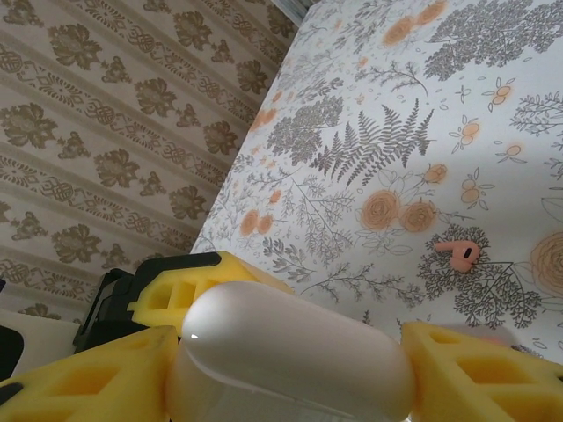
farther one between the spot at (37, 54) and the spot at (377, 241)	the spot at (37, 54)
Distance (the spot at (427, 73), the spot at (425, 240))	181 mm
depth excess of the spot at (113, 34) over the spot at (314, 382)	480 mm
